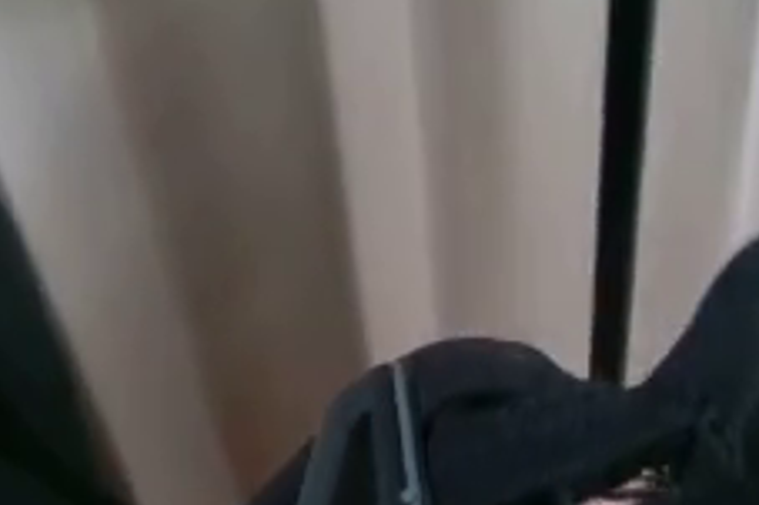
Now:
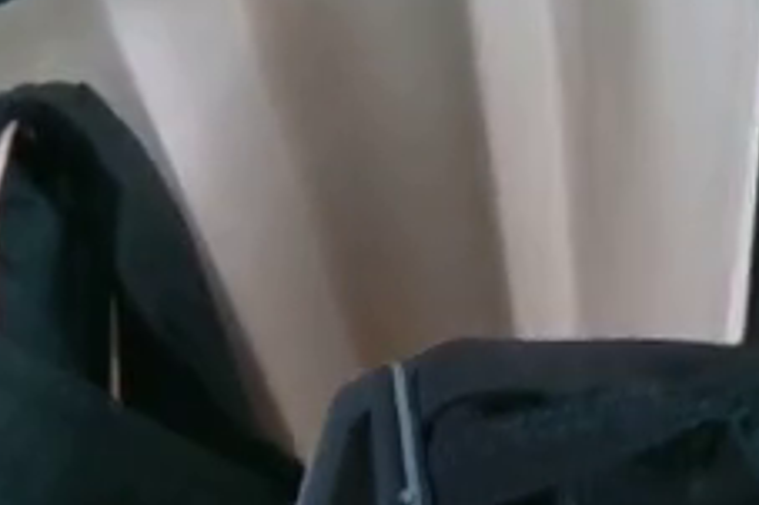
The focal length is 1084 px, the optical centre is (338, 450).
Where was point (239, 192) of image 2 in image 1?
[84, 230]
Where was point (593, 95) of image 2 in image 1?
[455, 163]
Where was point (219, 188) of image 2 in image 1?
[62, 224]
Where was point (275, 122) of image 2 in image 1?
[125, 160]
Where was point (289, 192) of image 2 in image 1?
[139, 236]
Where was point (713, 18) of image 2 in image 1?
[573, 97]
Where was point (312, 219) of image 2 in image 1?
[164, 267]
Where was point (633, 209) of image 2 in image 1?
[497, 284]
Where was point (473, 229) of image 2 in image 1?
[333, 291]
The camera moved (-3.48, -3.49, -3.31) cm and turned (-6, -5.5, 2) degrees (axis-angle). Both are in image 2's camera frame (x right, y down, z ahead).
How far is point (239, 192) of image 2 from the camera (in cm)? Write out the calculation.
Same point in image 1: (84, 230)
Lens distortion: small
With the camera's turn undone = (84, 230) rotated by (6, 5.5, -2) degrees = (177, 121)
Parallax in y = 121 - 192 = -71 px
Pixels from centre = 121 - 450 = -329 px
Depth = (focal length * move down - pixels from centre * move ahead) / parallax = (1084 * (-3.49) - (-329) * (-3.31)) / (-71) = (-3783.16 - 1088.99) / (-71) = -4872.15 / (-71) = 68.6 cm
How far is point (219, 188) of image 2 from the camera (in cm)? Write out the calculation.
Same point in image 1: (62, 224)
Lens distortion: small
With the camera's turn undone = (62, 224) rotated by (6, 5.5, -2) degrees = (155, 116)
Parallax in y = 116 - 188 = -72 px
Pixels from centre = 116 - 450 = -334 px
Depth = (focal length * move down - pixels from centre * move ahead) / parallax = (1084 * (-3.49) - (-334) * (-3.31)) / (-72) = (-3783.16 - 1105.54) / (-72) = -4888.7 / (-72) = 67.9 cm
